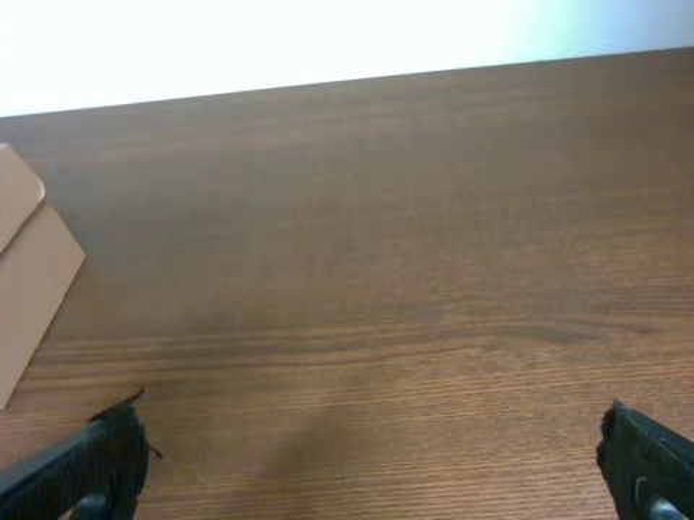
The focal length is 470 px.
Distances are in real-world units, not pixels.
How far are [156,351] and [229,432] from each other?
82 mm

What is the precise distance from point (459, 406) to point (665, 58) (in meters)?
0.548

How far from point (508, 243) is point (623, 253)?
0.079m

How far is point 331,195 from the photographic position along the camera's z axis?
0.406 meters

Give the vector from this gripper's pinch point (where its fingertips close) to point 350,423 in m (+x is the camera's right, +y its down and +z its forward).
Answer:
(-0.004, 0.053, 0.155)

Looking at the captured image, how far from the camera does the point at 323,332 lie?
0.297m

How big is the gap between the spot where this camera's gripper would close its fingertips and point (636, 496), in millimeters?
49

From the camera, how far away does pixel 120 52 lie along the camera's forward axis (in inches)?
22.50

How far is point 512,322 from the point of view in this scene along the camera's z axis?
0.284 meters

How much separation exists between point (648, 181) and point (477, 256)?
0.570ft

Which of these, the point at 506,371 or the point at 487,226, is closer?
the point at 506,371

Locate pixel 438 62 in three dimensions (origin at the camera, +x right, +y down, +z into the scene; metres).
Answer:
(0.116, -0.247, 0.579)

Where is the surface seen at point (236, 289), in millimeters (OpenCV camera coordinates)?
(-77, 21, 335)

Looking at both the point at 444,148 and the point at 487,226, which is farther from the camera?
the point at 444,148

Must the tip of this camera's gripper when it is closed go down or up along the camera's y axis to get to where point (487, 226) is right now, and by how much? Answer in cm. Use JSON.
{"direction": "up", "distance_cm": 6.1}

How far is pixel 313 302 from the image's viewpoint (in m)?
0.317

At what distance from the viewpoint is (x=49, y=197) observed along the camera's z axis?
1.488 feet

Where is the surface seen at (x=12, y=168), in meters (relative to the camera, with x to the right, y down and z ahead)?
(-0.211, -0.058, 0.309)

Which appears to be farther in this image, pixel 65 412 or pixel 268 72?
pixel 268 72

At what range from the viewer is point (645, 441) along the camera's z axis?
0.251 feet

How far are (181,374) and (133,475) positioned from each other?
205mm

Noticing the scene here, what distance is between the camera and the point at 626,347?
26.1 cm

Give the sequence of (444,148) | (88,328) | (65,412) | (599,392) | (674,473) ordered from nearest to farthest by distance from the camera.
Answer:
(674,473) < (599,392) < (65,412) < (88,328) < (444,148)

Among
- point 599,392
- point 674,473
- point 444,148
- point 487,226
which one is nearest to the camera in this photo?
point 674,473

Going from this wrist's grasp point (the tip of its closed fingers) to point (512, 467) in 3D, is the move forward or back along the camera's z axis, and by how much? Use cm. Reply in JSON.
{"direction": "forward", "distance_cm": 12.7}

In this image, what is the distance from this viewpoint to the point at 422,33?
555mm

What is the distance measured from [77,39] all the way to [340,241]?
44.1 cm
